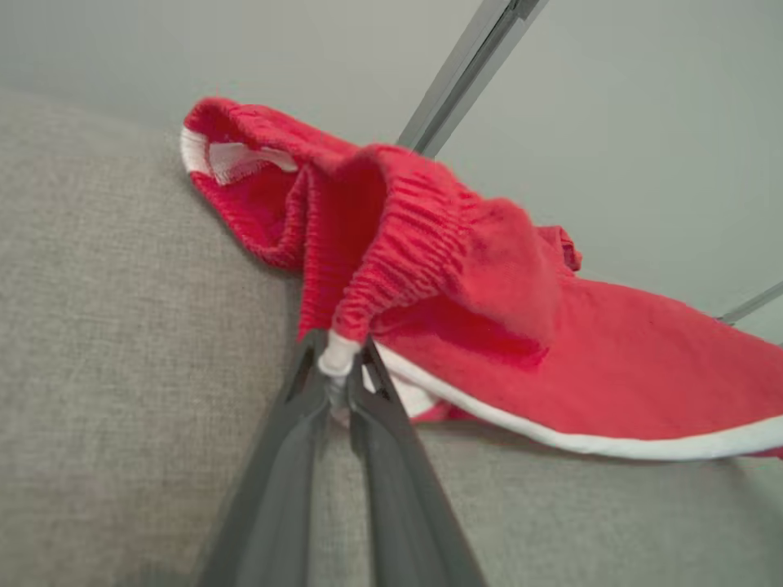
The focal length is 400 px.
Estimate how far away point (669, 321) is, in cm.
21.3
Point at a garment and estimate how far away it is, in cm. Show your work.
Position in the image: (577, 359)
Endpoints: (184, 163), (737, 454)
Size in pixels = √((737 − 184)² + (454 − 163)²) = 625 px
Physical size ≈ 29.2 cm
Depth = focal length × physical size / size in pixels = 400 × 29.2 / 625 = 18.7 cm
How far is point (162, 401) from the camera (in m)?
0.109
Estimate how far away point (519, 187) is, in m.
0.620
